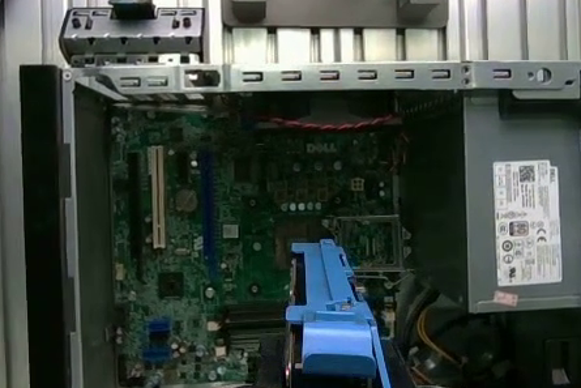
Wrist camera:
Query: is the white sticker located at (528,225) more than 8.7 cm across
Result: No.
Query: Right or left: which way would the white sticker need to move to be horizontally centred in the frame?
Result: Left.
Query: What should the robot do to move the white sticker located at (528,225) to where the motherboard located at (214,194) is? Give the distances along the camera's left/right, up/down and forward/back. (Unit: centimeters)
Result: Left 21.6 cm, then up 1.2 cm, then forward 12.2 cm.
